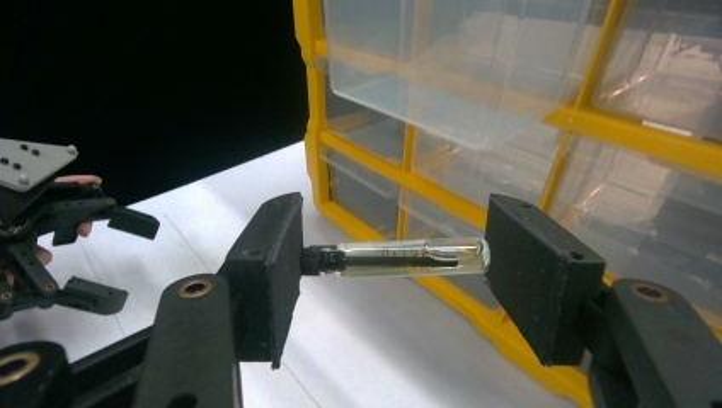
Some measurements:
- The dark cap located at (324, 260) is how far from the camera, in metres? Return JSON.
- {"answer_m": 0.085}
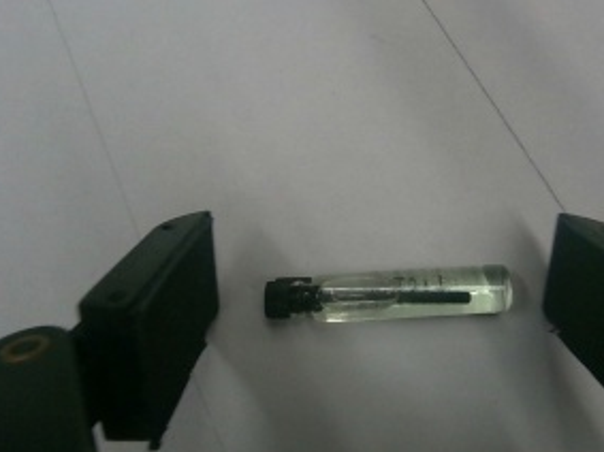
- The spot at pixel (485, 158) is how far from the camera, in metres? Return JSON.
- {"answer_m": 0.111}
